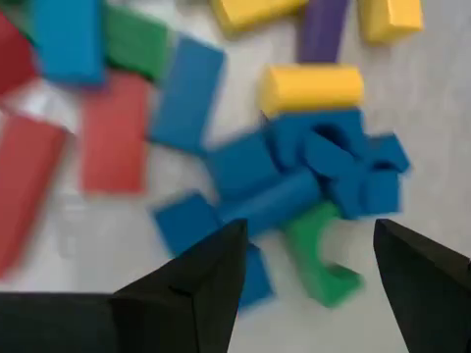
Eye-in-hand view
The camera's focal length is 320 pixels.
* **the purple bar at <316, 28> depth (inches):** 7.6
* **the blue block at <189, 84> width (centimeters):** 2.8
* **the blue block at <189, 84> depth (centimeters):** 17.3
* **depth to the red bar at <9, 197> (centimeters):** 14.3
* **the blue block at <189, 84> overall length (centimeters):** 6.0
